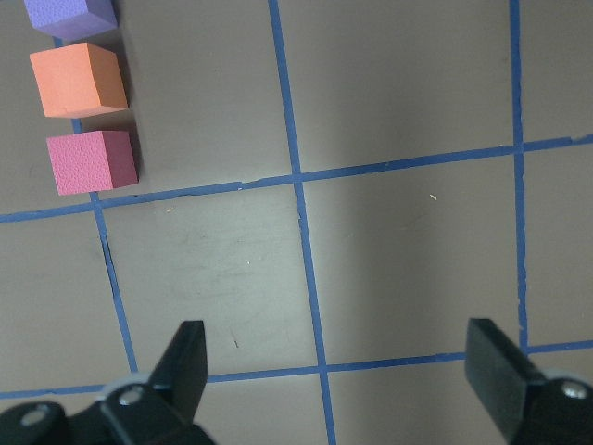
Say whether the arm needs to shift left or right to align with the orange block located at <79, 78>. left
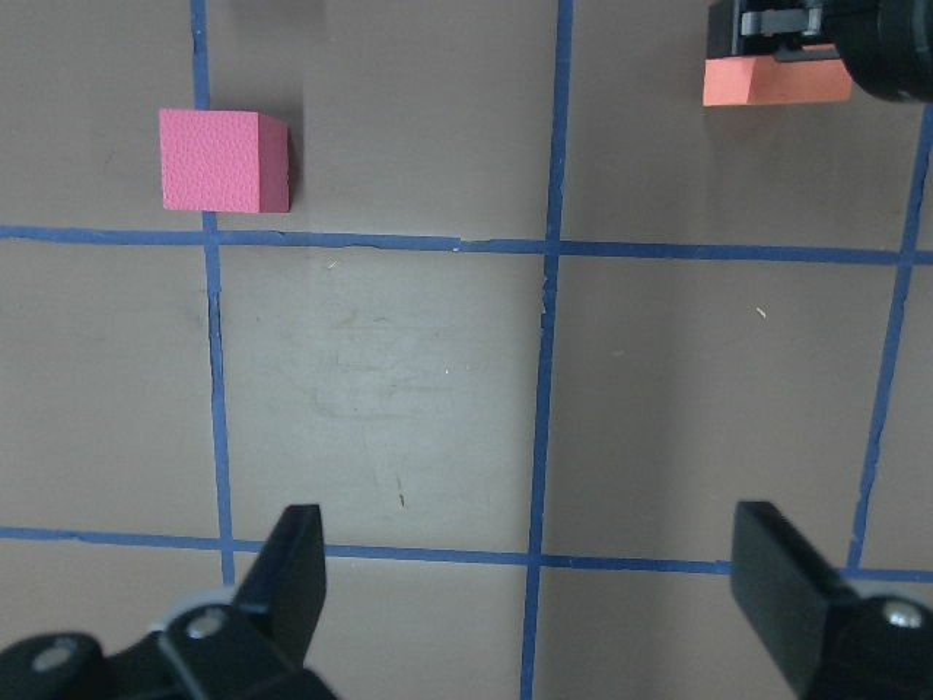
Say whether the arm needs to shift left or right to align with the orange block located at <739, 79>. right
